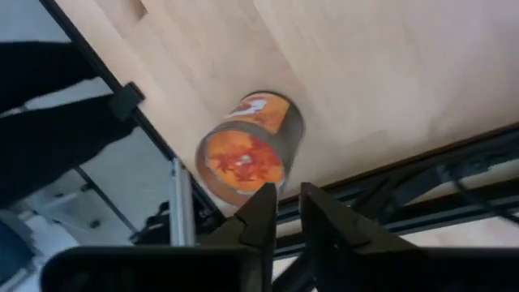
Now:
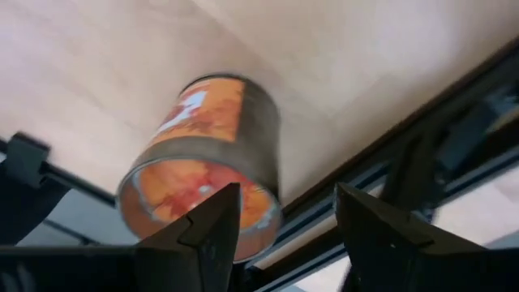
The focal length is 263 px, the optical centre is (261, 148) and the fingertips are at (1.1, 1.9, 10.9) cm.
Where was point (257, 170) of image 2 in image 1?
[283, 155]
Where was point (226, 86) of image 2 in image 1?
[279, 103]
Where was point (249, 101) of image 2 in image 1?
[289, 116]
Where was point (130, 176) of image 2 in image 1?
[213, 132]
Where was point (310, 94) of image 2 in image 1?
[330, 125]
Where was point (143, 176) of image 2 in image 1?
[215, 136]
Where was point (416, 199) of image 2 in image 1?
[370, 215]
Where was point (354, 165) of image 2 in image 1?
[342, 184]
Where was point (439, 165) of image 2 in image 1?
[393, 197]
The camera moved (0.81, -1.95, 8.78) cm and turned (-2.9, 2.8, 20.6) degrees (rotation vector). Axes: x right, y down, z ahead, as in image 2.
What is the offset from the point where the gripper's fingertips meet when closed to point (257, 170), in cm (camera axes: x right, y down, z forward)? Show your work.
In image 1: (283, 155)
Lens distortion: small
Without the rotation = (283, 155) rotated by (2.9, -2.8, -20.6) degrees = (269, 136)
Disparity in y = 136 - 170 = -34 px
Pixels from centre = 136 - 148 = -12 px
Depth = (focal length * move down - pixels from centre * move ahead) / disparity = (263 * (-1.95) - (-12) * 8.78) / (-34) = (-512.85 - (-105.36)) / (-34) = -407.49 / (-34) = 12.0 cm
Right of the camera = (x - centre x) * depth / focal length = (257 - 261) * 12.0 / 263 = -0.2 cm
Down from the camera = (y - centre y) * depth / focal length = (170 - 148) * 12.0 / 263 = 1.0 cm
From the fingertips = (right, down, depth) - fingertips = (-0.2, 1.0, 12.0) - (1.1, 1.9, 10.9) = (-1.3, -0.9, 1.1) cm
Between the fingers? maybe
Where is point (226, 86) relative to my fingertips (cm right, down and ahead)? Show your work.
In image 1: (279, 103)
Lens distortion: small
Without the rotation = (279, 103) rotated by (2.9, -2.8, -20.6) degrees = (247, 88)
Disparity in x = 247 - 226 = 21 px
Pixels from centre = 247 - 261 = -14 px
Depth = (focal length * move right - pixels from centre * move ahead) / disparity = (263 * 0.81 - (-14) * 8.78) / 21 = (213.03 - (-122.92)) / 21 = 335.95 / 21 = 16.0 cm
Right of the camera = (x - centre x) * depth / focal length = (226 - 261) * 16.0 / 263 = -2.1 cm
Down from the camera = (y - centre y) * depth / focal length = (86 - 148) * 16.0 / 263 = -3.8 cm
From the fingertips = (right, down, depth) - fingertips = (-2.1, -3.8, 16.0) - (1.1, 1.9, 10.9) = (-3.2, -5.7, 5.1) cm
Between the fingers? no
